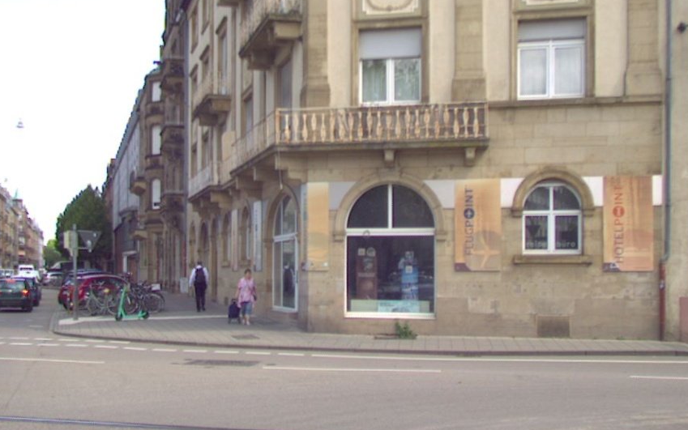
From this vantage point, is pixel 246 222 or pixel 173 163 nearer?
pixel 246 222

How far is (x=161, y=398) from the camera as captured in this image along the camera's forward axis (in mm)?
10885

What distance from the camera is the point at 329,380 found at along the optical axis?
1390cm

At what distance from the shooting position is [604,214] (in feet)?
65.8

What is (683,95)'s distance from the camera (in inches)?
791

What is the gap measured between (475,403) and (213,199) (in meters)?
20.8

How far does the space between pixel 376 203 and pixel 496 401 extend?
10.2 metres

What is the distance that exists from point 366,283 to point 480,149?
14.1 ft

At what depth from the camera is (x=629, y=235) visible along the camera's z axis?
19955mm

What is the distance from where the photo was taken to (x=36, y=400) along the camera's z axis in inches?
408

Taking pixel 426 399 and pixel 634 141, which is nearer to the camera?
pixel 426 399

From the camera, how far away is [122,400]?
10534 mm

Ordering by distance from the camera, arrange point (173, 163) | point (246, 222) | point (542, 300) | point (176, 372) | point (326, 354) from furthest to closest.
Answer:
point (173, 163)
point (246, 222)
point (542, 300)
point (326, 354)
point (176, 372)

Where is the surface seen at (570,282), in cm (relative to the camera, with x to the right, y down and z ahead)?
(537, 158, 2001)

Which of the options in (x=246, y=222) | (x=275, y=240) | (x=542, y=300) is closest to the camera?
(x=542, y=300)

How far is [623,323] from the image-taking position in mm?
19839

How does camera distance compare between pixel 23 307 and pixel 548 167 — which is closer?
pixel 548 167

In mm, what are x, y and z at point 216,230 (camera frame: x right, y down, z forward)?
(-5356, 625, 33470)

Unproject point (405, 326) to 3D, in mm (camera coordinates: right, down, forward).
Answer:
(1500, 2736, 20442)

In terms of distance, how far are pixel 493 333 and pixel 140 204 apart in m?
49.6

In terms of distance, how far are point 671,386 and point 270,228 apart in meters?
13.9

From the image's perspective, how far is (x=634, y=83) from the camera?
2015cm

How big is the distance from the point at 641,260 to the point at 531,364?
13.6ft
